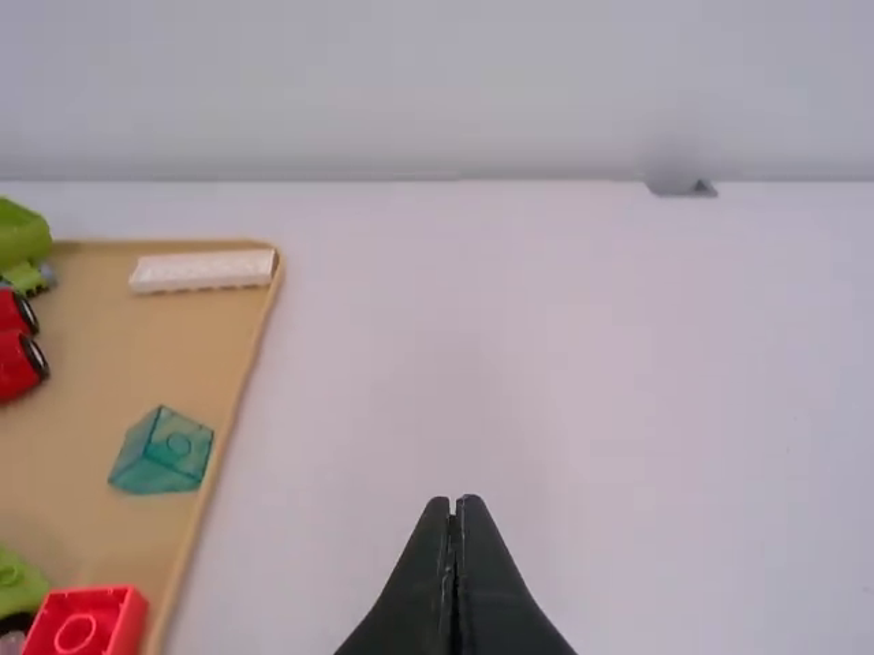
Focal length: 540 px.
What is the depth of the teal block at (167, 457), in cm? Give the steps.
Physical size ≈ 4.4 cm
Edges: (124, 440), (204, 472)
Size in the image = sqrt((204 - 124)^2 + (472 - 440)^2) = 86 px
Distance = focal length * physical size / size in the image = 540 * 4.4 / 86 = 27.6 cm
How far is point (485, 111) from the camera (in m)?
0.510
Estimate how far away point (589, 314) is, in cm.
37.6
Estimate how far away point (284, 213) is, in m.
0.473
